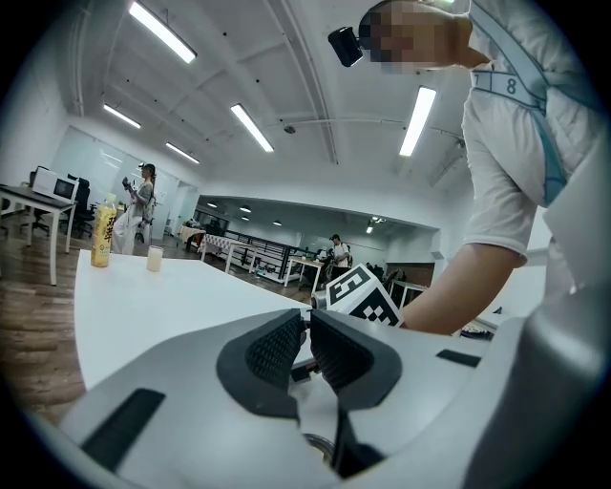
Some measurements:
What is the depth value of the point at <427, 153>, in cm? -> 198cm
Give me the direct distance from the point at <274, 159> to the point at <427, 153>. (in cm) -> 373cm
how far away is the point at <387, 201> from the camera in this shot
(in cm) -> 285cm
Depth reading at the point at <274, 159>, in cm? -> 378cm
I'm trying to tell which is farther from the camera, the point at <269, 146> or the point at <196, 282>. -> The point at <269, 146>
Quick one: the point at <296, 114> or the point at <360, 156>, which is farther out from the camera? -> The point at <360, 156>
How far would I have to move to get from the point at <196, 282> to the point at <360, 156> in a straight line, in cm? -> 353cm
